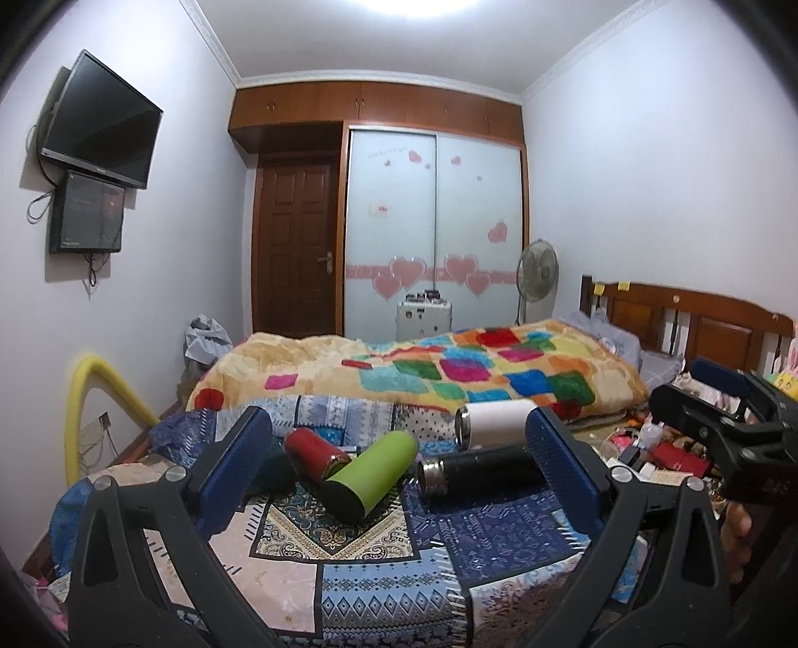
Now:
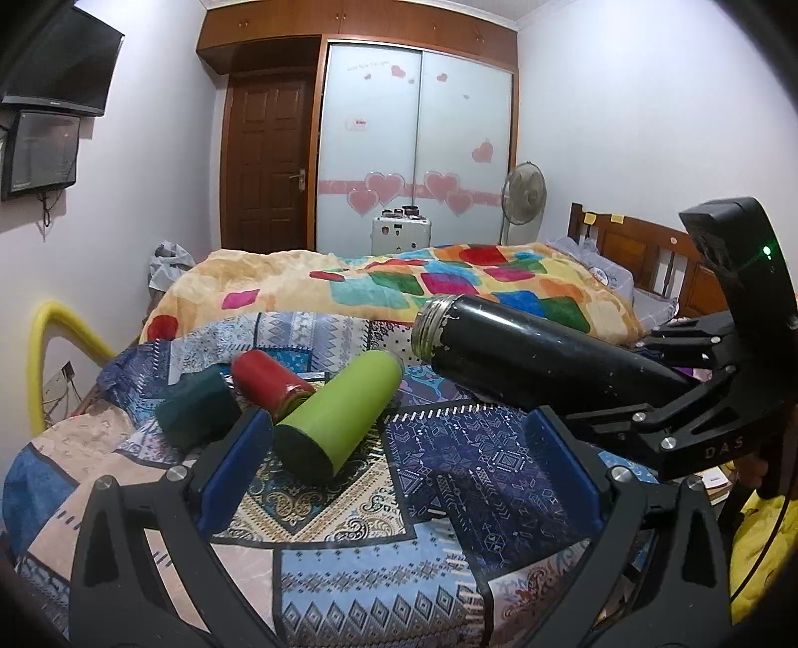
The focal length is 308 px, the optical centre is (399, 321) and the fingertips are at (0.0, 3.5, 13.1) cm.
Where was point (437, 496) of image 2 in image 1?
[438, 533]
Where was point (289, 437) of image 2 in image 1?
[332, 489]
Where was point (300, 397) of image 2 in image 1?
[341, 463]
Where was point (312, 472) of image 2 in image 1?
[348, 515]
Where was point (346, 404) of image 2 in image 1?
[375, 468]
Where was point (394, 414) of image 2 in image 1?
[410, 478]
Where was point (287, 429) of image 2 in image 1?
[332, 484]
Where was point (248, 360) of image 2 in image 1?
[299, 436]
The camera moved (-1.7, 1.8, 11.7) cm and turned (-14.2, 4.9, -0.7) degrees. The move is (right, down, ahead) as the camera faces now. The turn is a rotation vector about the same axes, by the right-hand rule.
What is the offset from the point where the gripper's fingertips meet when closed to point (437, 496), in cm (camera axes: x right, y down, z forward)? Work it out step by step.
Same point in image 1: (438, 533)
Lens distortion: too large to triangulate
Depth by eye ≈ 22.7 cm
Right of the camera ≈ 3.1 cm
Down from the camera ≈ 14.8 cm
From the fingertips = (right, down, depth) - fingertips = (3.1, 14.8, 22.7) - (0.0, 3.5, 13.1) = (3.1, 11.3, 9.6) cm
Would the fingertips close on that exact spot? no
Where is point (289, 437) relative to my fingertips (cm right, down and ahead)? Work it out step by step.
Same point in image 1: (332, 489)
Lens distortion: too large to triangulate
Depth by eye ≈ 21.9 cm
Right of the camera ≈ -8.7 cm
Down from the camera ≈ 9.2 cm
From the fingertips = (right, down, depth) - fingertips = (-8.7, 9.2, 21.9) - (0.0, 3.5, 13.1) = (-8.7, 5.7, 8.8) cm
Would the fingertips close on that exact spot? no
